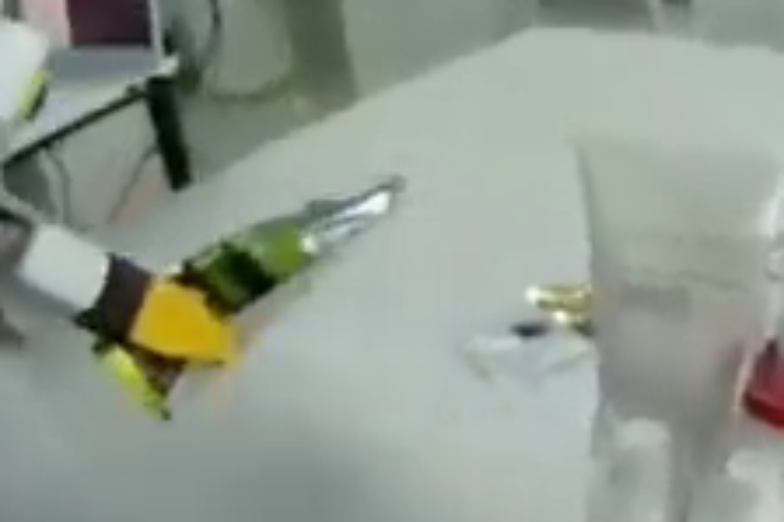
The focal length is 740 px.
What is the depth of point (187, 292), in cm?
27.6
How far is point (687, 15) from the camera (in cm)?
227.8
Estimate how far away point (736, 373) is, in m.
0.21
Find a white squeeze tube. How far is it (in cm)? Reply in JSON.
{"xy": [677, 211], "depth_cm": 20.6}
